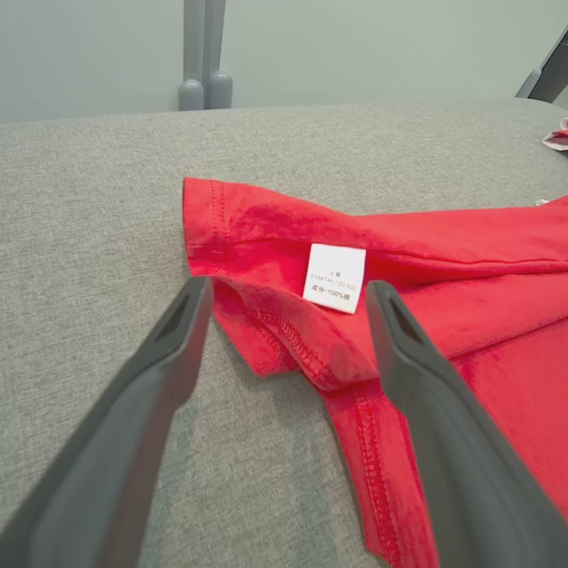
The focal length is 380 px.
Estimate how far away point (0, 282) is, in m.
0.160
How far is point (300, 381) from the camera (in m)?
0.158
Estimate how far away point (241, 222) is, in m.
0.167
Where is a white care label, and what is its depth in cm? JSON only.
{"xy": [335, 270], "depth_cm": 16.7}
